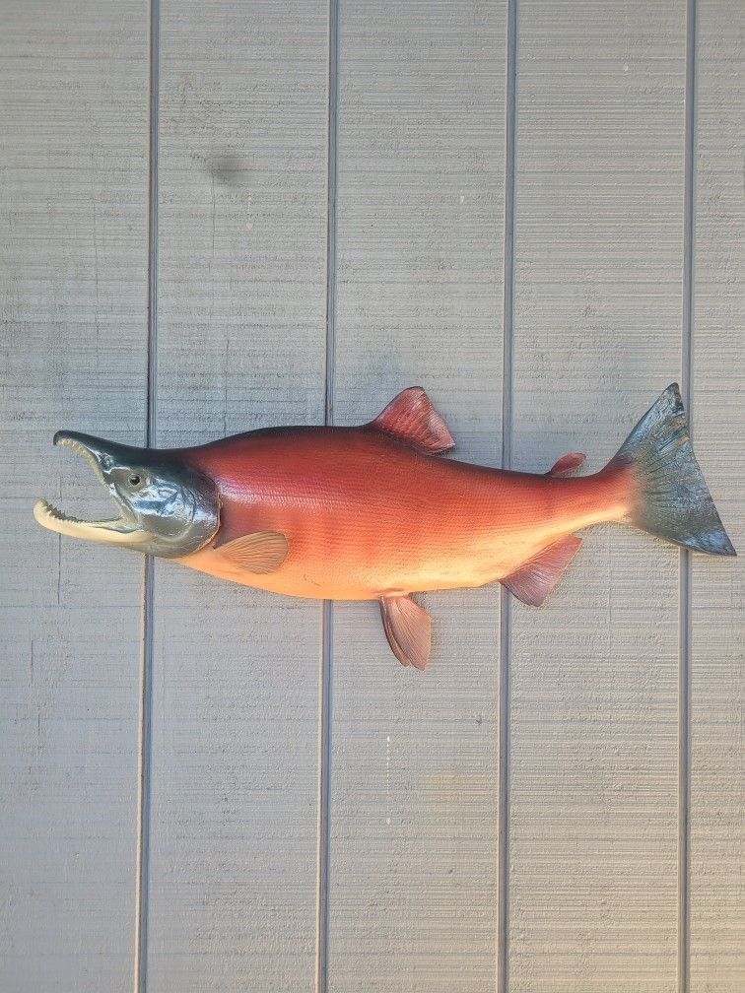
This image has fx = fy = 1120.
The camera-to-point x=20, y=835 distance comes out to 4.3 feet.
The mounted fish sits 4.1 feet from the camera.
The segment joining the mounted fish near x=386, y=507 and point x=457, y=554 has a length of 0.3 feet.
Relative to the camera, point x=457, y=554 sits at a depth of 4.1 feet.
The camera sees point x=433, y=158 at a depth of 4.4 feet.
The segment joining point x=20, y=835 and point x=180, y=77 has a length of 3.0 feet.
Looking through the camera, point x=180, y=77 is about 4.4 feet away.
